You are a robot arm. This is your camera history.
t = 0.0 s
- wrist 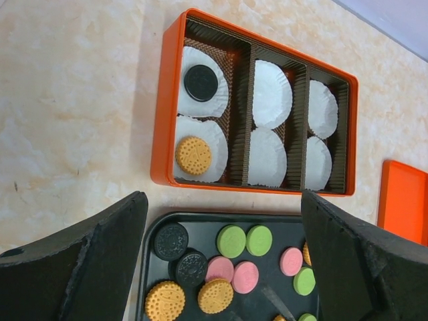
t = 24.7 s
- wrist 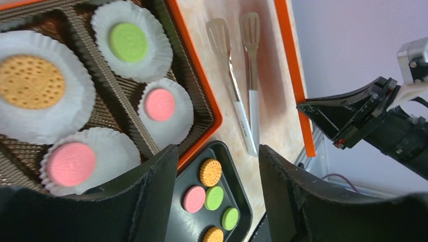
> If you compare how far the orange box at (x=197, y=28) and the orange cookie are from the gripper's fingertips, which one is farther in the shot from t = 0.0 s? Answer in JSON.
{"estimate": "orange box"}
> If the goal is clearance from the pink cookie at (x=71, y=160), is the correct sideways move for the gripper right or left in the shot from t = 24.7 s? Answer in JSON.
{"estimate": "right"}
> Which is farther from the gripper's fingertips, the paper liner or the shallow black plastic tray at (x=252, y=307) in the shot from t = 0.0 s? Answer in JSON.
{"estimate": "shallow black plastic tray"}
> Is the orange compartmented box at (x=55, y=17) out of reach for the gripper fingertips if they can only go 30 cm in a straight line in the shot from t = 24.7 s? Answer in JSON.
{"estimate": false}
